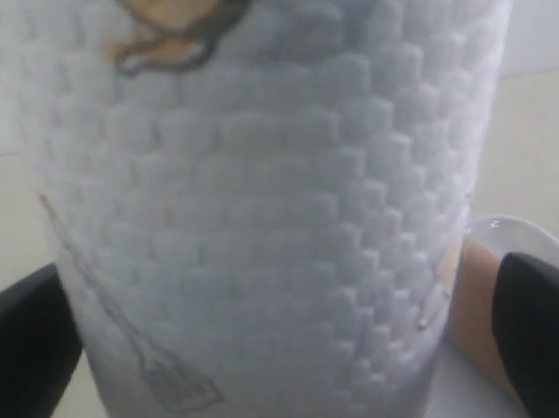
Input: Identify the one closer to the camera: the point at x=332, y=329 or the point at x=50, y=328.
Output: point at x=332, y=329
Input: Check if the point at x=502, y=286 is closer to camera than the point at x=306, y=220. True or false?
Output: False.
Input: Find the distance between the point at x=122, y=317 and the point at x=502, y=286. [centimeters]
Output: 8
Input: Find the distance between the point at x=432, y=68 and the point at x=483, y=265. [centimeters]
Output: 21
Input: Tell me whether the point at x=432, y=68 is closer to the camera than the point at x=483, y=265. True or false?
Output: True.
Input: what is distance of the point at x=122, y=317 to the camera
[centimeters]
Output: 8
